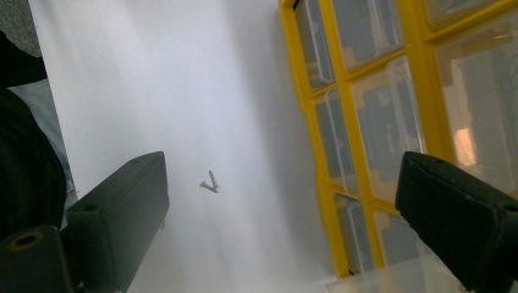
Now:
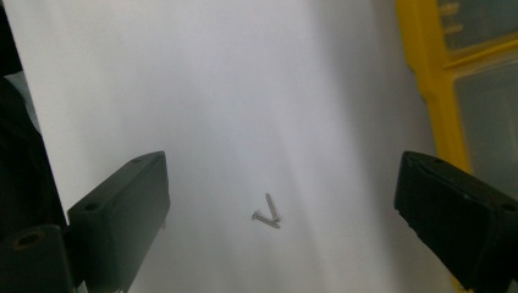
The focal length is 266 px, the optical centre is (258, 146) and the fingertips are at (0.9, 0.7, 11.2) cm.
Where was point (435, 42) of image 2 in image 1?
[305, 83]
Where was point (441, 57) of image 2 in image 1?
[308, 91]
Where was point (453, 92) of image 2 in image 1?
[315, 112]
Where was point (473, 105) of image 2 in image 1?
[323, 119]
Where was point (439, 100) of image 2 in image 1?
[308, 117]
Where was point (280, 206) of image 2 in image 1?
[218, 179]
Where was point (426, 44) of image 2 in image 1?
[301, 84]
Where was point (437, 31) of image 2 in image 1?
[306, 77]
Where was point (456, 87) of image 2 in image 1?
[316, 109]
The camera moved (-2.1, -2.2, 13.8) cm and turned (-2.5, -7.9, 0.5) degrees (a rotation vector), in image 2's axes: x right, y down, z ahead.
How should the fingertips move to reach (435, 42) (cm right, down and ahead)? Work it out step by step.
In image 1: (305, 83)
Lens distortion: small
With the camera's turn undone = (305, 83) rotated by (2.5, 7.9, -0.5) degrees = (344, 68)
Disparity in x = 344 - 435 = -91 px
Pixels from centre = 344 - 258 = 86 px
Depth = (focal length * move right - pixels from centre * move ahead) / disparity = (266 * (-2.1) - 86 * 13.8) / (-91) = (-558.6 - 1186.8) / (-91) = -1745.4 / (-91) = 19.2 cm
Right of the camera ≈ 12.9 cm
Down from the camera ≈ -7.6 cm
Offset = (right, down, depth) - fingertips = (12.9, -7.6, 19.2) - (0.9, 0.7, 11.2) = (12.0, -8.3, 8.0) cm
Between the fingers? no
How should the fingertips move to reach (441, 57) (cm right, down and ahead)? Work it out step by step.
In image 1: (308, 91)
Lens distortion: small
With the camera's turn undone = (308, 91) rotated by (2.5, 7.9, -0.5) degrees = (347, 76)
Disparity in x = 347 - 441 = -94 px
Pixels from centre = 347 - 258 = 89 px
Depth = (focal length * move right - pixels from centre * move ahead) / disparity = (266 * (-2.1) - 89 * 13.8) / (-94) = (-558.6 - 1228.2) / (-94) = -1786.8 / (-94) = 19.0 cm
Right of the camera = (x - centre x) * depth / focal length = (441 - 258) * 19.0 / 266 = 13.1 cm
Down from the camera = (y - centre y) * depth / focal length = (57 - 146) * 19.0 / 266 = -6.4 cm
Offset = (right, down, depth) - fingertips = (13.1, -6.4, 19.0) - (0.9, 0.7, 11.2) = (12.2, -7.1, 7.8) cm
Between the fingers? no
